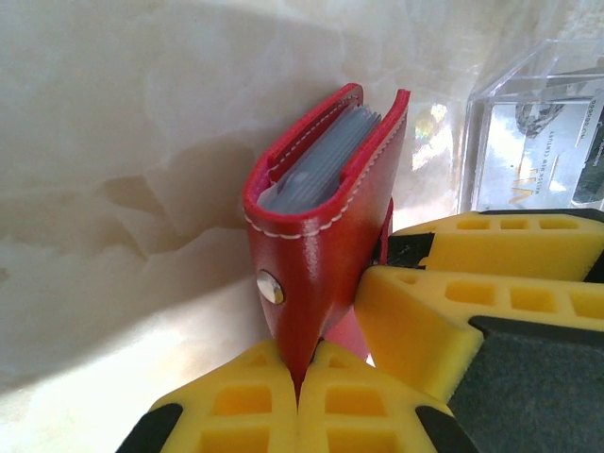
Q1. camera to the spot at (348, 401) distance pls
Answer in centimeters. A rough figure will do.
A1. 7

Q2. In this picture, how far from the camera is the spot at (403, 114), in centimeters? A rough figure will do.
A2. 9

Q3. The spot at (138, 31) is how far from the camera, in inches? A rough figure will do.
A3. 3

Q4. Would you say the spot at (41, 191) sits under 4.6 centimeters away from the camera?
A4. no

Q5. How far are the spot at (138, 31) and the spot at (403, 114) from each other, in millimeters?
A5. 63

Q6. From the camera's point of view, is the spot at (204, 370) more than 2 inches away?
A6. yes

